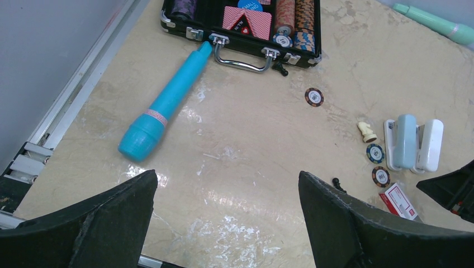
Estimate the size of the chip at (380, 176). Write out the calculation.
Actual span ≈ 3.8 cm
Edges: (380, 166), (380, 186)
Span in the image = 186 − 166 = 20 px
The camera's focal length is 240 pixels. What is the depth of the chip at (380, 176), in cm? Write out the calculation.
Distance = focal length × actual span ÷ span in the image = 240 × 3.8 ÷ 20 = 45.6 cm
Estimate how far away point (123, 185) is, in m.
0.112
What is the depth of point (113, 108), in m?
0.363
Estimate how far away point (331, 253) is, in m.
0.097
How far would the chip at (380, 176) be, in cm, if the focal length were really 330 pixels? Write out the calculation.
Distance = focal length × actual span ÷ span in the image = 330 × 3.8 ÷ 20 = 62.7 cm
